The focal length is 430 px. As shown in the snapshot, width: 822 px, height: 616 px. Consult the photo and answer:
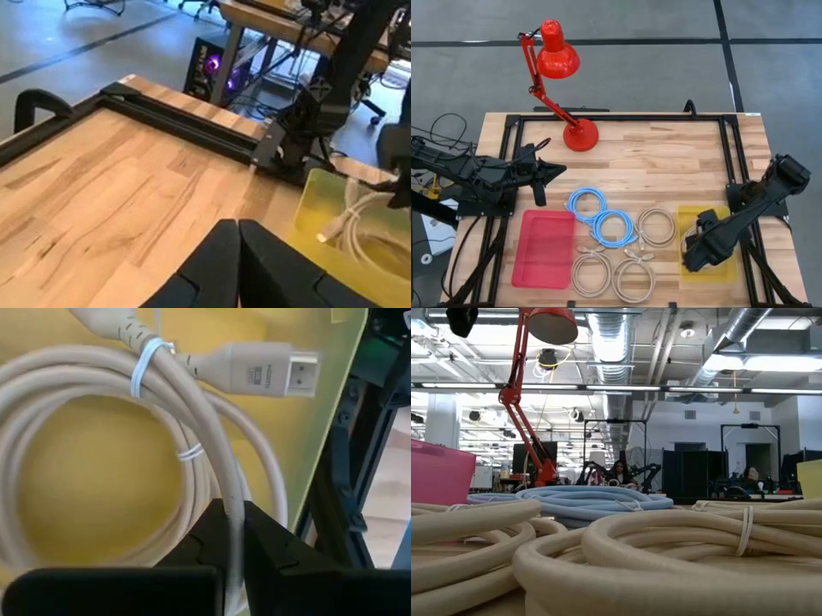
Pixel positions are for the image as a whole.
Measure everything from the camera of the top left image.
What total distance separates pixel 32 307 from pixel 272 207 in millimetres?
387

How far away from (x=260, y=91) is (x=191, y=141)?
2.585 metres

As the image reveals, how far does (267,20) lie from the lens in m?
1.903

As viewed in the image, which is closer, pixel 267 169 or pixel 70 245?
pixel 70 245

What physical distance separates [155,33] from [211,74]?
1.675m

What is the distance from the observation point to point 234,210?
0.646 m

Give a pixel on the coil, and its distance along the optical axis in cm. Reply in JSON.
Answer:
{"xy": [394, 249], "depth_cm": 62.6}

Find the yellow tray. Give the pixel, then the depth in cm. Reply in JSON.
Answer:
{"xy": [330, 198], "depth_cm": 69.3}

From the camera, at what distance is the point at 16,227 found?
1.655 feet

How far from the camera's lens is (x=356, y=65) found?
2.063 feet

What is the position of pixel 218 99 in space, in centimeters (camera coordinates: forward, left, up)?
(230.8, -6.7, 29.2)

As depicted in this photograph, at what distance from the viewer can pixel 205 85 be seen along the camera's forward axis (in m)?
2.791

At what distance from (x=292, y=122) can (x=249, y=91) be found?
2.574 m

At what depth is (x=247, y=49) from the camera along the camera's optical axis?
2.773 metres

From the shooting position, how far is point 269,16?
195.2cm

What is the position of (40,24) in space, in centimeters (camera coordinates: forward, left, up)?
(364.3, 141.0, 110.5)

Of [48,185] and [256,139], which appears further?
[256,139]

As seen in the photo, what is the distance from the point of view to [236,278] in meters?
0.073

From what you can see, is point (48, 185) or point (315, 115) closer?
point (48, 185)
